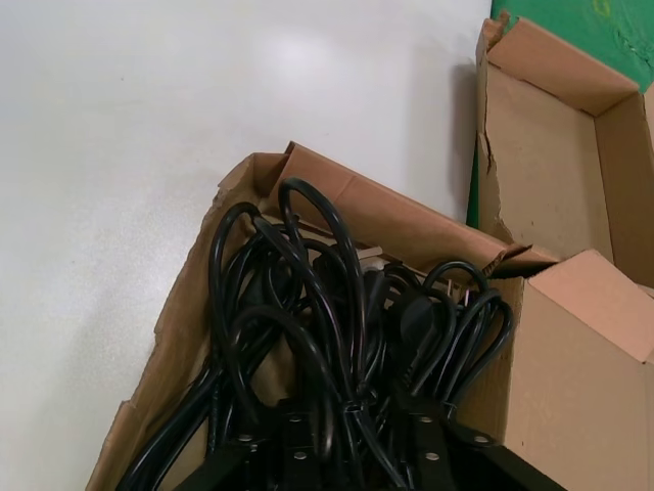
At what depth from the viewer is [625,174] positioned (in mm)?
419

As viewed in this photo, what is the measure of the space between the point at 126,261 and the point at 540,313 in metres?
0.299

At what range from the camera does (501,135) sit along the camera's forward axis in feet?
1.302

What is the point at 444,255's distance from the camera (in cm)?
30.2

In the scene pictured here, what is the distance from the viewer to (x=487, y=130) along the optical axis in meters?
0.392

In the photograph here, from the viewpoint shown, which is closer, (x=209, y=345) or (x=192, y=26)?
(x=209, y=345)

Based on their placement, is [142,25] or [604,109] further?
[604,109]

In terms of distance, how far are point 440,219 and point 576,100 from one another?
0.304m

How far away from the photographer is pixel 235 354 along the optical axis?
0.712 feet

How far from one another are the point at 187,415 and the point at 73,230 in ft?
0.441

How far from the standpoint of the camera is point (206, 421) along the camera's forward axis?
0.227 metres

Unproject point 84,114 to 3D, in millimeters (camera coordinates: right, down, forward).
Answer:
(-167, -91, 270)

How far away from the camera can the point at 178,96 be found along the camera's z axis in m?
0.299

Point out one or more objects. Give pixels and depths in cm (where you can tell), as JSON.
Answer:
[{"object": "empty box", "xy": [552, 153], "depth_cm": 42.0}, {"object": "cord box", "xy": [337, 188]}]

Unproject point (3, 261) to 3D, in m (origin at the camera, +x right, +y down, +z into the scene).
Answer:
(-0.188, 0.008, 0.228)

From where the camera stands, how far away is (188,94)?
30.2 centimetres

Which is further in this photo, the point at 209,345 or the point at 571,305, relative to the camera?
the point at 571,305

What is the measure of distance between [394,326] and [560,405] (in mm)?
153
